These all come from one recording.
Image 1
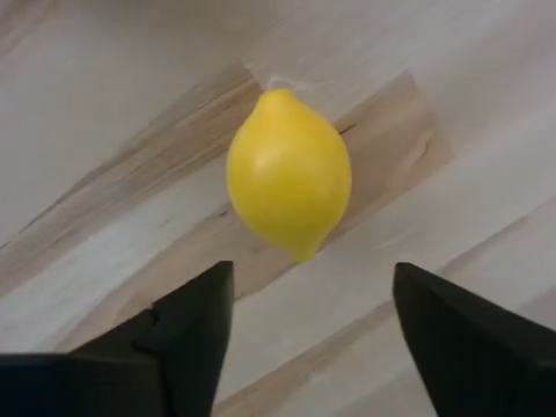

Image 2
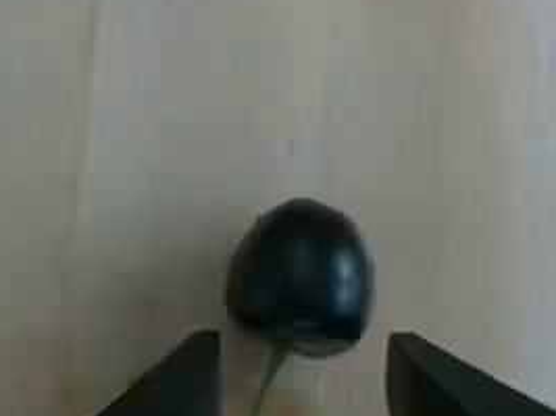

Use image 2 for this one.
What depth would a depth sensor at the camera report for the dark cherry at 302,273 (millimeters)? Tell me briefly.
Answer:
The dark cherry at 302,273 is at a depth of 104 mm.
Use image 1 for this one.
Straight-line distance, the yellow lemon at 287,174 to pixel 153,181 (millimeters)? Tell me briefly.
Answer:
The vector from the yellow lemon at 287,174 to pixel 153,181 has a length of 80 mm.
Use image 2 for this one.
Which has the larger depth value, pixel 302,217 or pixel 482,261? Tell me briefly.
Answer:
Depth comparison of pixel 302,217 and pixel 482,261: the farther is pixel 482,261.
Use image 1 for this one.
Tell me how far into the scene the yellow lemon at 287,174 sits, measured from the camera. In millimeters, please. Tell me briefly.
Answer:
The range from the camera to the yellow lemon at 287,174 is 135 mm.
